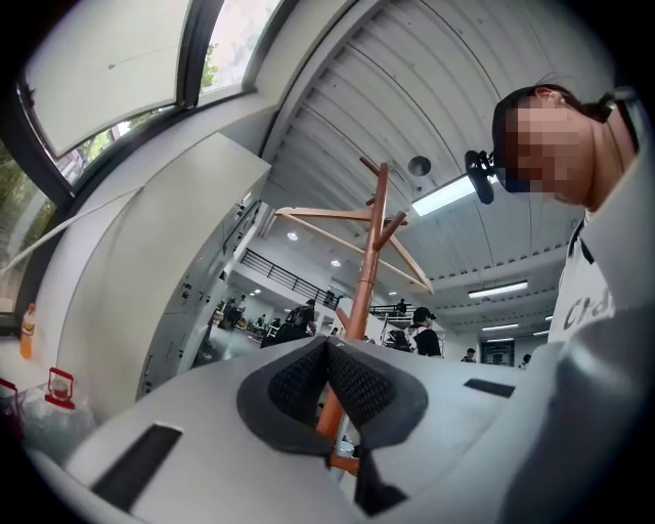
Measured from the camera, the spot at pixel (450,296) is 3.22 metres away.
The estimated depth of the spot at pixel (202,296) from the camera is 0.87 metres.
The scene depth at the pole located at (367,266) is 0.30 metres.
The depth of the spot at pixel (282,304) is 5.79 metres.
The real-world distance between the pole located at (367,266) and the spot at pixel (296,171) is approximately 2.07 metres.
